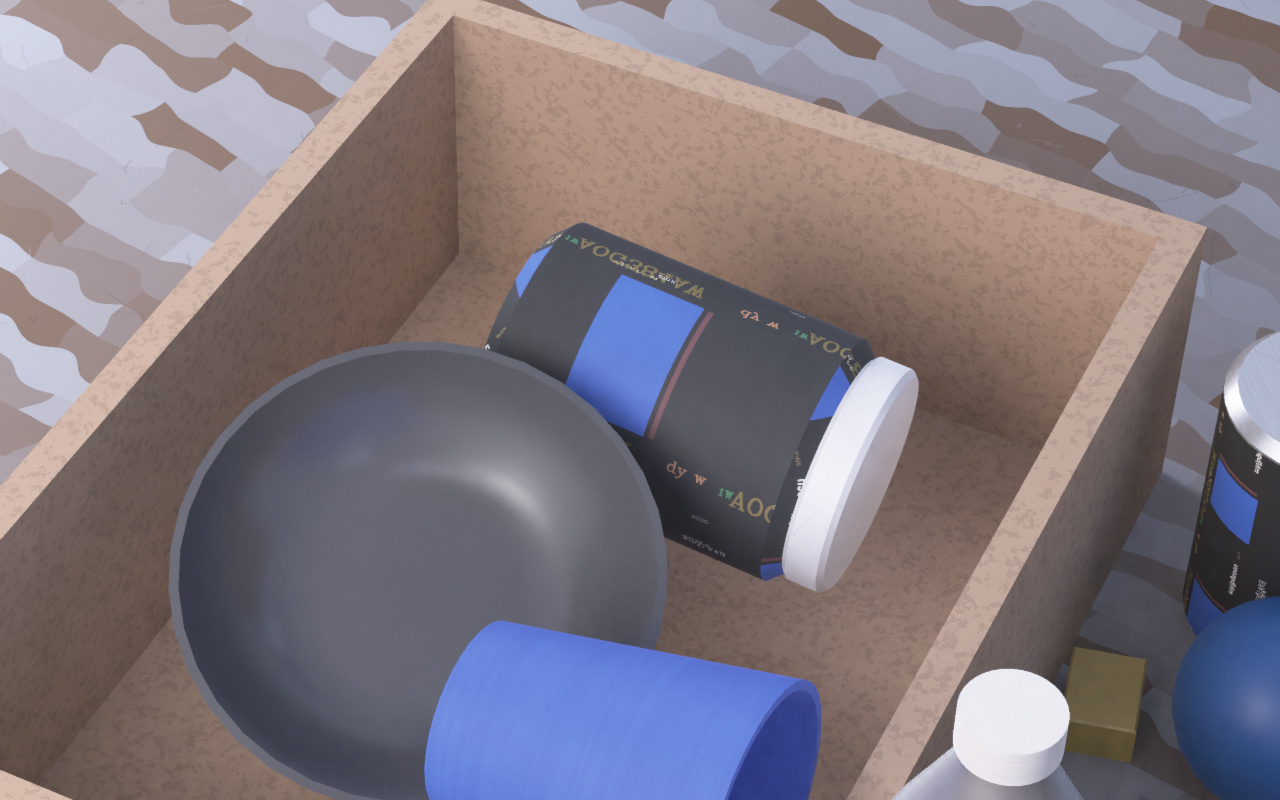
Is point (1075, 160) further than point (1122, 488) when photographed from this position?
Yes

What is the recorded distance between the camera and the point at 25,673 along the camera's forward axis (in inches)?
41.51

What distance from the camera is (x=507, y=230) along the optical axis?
1.264 metres

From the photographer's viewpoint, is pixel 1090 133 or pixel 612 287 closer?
pixel 612 287

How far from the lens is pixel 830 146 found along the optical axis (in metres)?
1.162

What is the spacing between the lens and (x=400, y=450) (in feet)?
3.448

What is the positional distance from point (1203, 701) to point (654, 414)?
0.661 ft

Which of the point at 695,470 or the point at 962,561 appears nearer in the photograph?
the point at 695,470

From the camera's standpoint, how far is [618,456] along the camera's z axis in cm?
102.6

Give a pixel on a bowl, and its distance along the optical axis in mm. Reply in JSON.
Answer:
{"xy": [399, 551], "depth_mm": 1043}

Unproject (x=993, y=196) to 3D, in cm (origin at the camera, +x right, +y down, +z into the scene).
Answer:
(12.4, -7.1, 114.3)

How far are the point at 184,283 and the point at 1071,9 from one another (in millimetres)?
481

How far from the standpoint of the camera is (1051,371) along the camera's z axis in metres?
1.184

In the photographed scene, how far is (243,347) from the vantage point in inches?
44.41

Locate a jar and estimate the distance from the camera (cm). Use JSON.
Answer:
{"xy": [718, 400], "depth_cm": 104.1}

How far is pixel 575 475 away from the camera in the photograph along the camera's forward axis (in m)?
1.040

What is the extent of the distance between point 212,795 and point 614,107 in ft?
0.966

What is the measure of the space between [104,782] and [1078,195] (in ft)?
1.277

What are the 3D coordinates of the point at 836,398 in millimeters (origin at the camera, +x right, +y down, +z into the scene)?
(63, 0, 1042)
